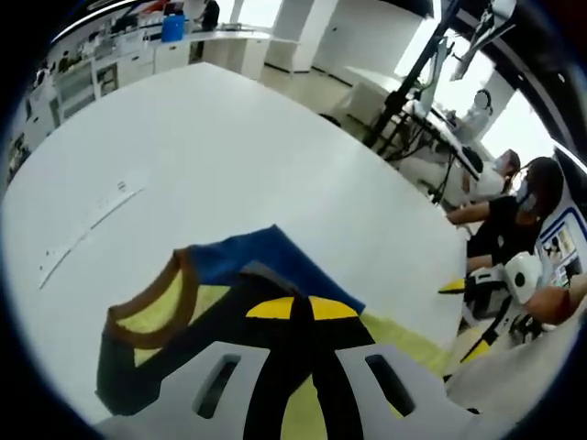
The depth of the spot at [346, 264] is 250 millimeters.
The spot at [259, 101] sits 435 millimeters from the camera.
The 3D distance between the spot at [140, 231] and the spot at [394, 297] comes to 358 millimeters.
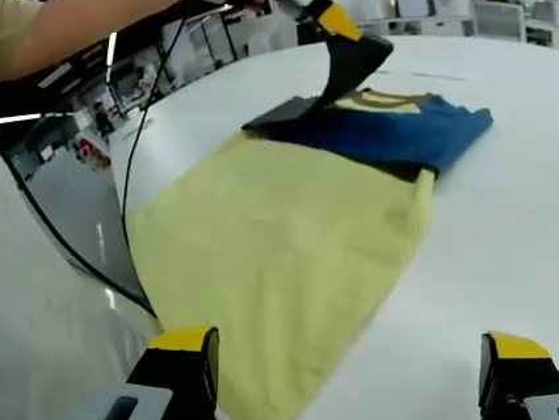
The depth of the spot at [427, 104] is 315 millimeters.
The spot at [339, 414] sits 109 millimeters from the camera.
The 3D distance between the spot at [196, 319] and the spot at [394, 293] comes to 140 millimeters.
